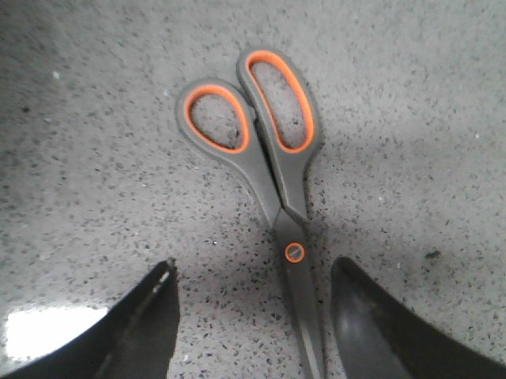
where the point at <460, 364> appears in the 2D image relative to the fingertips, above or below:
below
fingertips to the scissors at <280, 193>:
4.1 in
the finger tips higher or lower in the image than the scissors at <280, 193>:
lower
